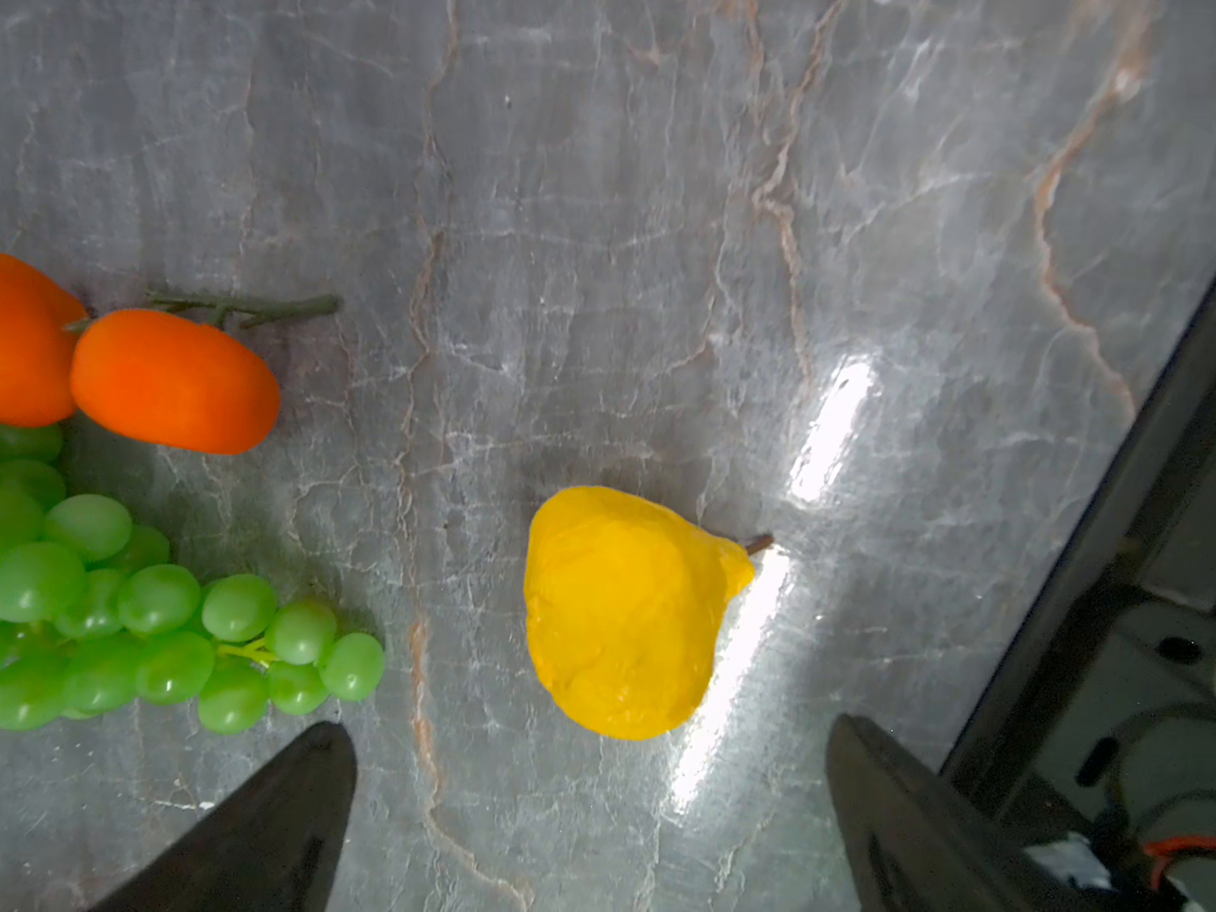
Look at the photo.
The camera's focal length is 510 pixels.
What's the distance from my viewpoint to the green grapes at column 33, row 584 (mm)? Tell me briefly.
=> Roughly 127 mm from the viewpoint.
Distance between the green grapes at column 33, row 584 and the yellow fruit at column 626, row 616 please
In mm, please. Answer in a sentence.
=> It's about 147 mm.
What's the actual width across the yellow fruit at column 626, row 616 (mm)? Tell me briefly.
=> About 46 mm.
